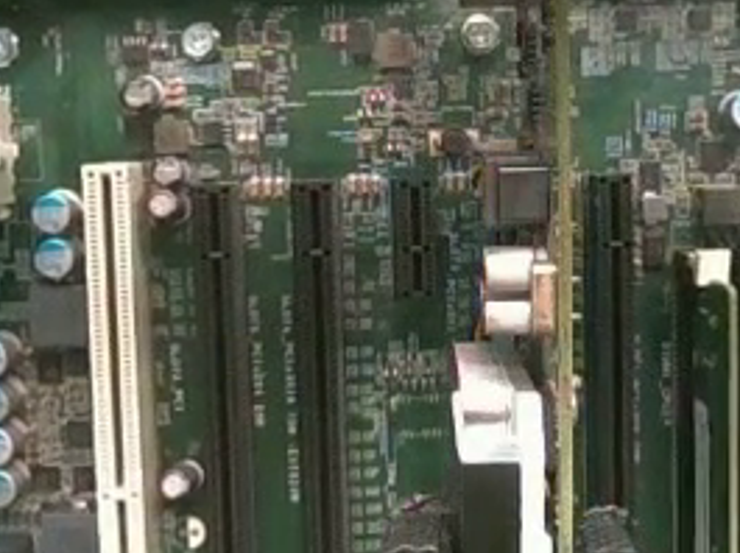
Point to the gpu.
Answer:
(504, 434)

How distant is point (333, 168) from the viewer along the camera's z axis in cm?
23.4

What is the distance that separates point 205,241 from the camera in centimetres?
22.7

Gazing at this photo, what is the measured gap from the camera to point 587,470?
0.775 ft

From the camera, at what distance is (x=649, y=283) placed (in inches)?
9.22

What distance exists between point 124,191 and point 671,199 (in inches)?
4.48

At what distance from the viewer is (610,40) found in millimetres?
229

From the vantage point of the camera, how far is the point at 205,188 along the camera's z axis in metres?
0.23

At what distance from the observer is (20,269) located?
0.779 ft

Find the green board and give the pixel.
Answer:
(294, 104)

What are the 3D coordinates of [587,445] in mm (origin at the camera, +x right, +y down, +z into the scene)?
(47, 36, 236)

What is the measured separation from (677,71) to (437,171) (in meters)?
0.06

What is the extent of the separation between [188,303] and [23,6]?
71 mm

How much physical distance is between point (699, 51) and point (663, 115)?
0.052 feet

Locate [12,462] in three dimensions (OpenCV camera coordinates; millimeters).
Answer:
(-75, 39, 238)

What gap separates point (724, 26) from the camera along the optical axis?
22.7 cm
